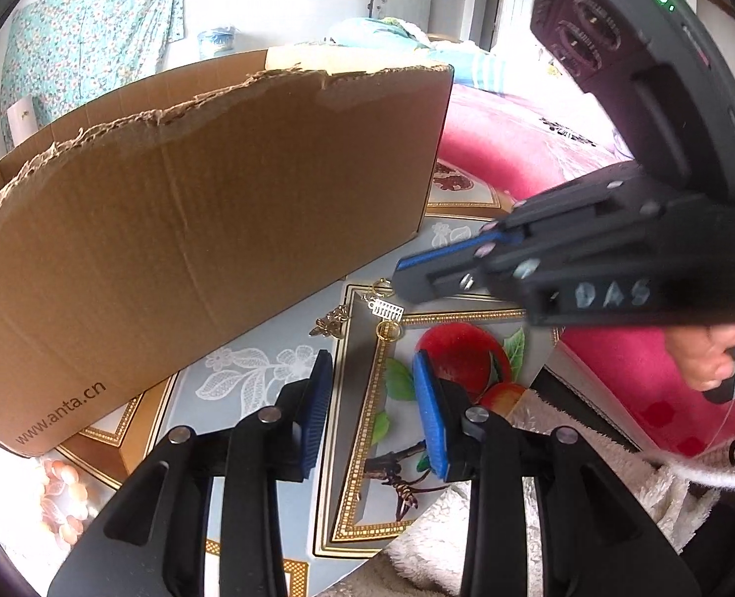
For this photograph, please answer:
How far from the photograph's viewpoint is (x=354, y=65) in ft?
0.520

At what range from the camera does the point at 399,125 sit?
12.1 centimetres

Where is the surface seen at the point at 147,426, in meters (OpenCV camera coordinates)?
(-0.100, 0.059, 0.102)

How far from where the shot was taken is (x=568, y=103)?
44.0cm

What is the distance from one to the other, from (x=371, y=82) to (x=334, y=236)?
0.239 ft

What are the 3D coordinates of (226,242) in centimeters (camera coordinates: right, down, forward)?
(-5.2, -2.0, 10.1)

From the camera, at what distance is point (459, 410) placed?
0.081m

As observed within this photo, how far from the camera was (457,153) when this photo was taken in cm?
32.6

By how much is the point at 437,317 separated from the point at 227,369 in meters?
0.109

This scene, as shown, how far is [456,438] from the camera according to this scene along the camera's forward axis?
7.1 centimetres

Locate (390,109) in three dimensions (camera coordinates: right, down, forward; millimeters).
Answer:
(9, -80, 111)

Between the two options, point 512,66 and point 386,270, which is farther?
point 512,66

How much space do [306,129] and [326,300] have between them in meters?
0.091

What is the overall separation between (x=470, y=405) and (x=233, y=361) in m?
0.105

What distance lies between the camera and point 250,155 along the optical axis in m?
0.085

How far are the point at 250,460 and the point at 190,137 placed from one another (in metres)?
0.087

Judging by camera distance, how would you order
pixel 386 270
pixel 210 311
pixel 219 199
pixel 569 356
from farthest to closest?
pixel 569 356, pixel 386 270, pixel 210 311, pixel 219 199

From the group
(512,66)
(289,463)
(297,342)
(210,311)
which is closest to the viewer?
(289,463)

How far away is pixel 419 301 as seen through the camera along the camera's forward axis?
134 mm

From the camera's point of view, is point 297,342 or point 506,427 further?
point 297,342

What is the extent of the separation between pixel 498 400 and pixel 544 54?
3.472 feet

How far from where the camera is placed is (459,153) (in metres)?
0.325

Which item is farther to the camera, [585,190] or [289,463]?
[585,190]
